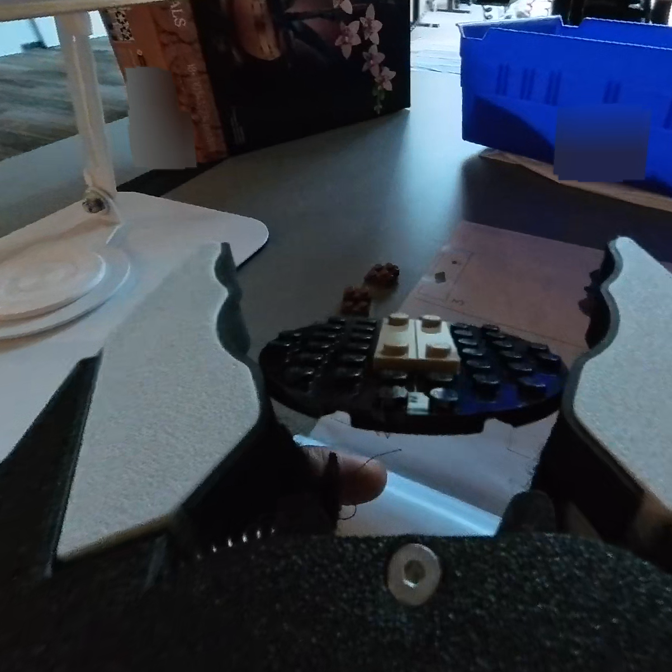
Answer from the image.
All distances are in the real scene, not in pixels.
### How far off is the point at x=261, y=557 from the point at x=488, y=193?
345 mm.

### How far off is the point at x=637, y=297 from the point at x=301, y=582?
81 mm.

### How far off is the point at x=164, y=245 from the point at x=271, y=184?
112 mm.

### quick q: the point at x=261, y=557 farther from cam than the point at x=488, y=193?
No.

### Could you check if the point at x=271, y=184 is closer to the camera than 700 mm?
Yes.

